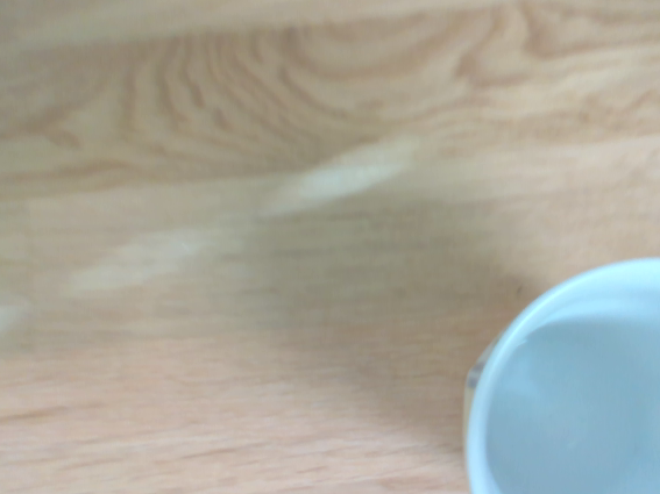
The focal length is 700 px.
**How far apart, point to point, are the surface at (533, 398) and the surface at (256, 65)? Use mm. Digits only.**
135

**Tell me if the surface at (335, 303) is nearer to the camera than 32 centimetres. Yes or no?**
yes

